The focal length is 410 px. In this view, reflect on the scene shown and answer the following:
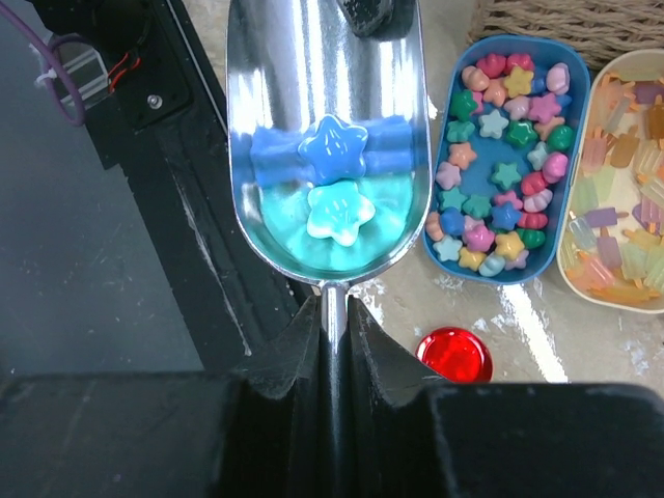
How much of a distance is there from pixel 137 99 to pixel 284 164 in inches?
14.14

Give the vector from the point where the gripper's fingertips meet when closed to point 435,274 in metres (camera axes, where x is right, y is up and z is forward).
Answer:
(0.085, 0.001, 0.211)

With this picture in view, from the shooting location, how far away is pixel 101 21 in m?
0.343

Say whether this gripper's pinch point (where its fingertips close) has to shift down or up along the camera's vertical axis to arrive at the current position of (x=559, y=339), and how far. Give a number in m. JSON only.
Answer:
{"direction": "down", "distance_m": 0.053}

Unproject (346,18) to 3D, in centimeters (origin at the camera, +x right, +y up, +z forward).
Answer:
(0.2, 6.8, 11.7)

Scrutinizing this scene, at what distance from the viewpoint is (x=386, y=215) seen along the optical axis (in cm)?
12.1

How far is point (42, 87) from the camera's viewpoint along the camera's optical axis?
1.390 feet

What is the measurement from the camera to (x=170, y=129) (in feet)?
1.311

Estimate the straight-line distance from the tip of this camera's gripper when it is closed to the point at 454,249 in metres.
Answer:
0.214

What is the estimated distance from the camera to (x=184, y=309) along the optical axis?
39.4 cm

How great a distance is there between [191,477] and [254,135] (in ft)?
0.343

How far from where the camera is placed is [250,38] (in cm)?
11.7

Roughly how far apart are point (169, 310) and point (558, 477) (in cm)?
41.1

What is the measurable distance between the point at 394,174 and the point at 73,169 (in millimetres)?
419

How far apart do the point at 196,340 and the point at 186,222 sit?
0.114 m

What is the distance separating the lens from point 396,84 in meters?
0.119

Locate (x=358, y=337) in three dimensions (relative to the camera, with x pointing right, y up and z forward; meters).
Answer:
(0.005, -0.022, 0.109)

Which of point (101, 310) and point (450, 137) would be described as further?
point (101, 310)

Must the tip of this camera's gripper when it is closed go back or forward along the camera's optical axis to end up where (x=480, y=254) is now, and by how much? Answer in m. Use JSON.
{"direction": "forward", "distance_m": 0.185}

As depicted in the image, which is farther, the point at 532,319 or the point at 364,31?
the point at 532,319

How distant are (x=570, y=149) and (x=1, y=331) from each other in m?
0.571

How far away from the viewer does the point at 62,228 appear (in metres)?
0.417

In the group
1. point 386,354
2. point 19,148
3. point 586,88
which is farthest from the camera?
point 19,148

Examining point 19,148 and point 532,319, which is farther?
point 19,148

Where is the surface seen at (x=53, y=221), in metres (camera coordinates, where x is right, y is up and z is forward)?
(-0.298, 0.035, 0.419)

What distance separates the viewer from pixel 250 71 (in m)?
0.118

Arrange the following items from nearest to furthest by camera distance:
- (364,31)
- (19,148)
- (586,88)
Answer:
(364,31)
(586,88)
(19,148)
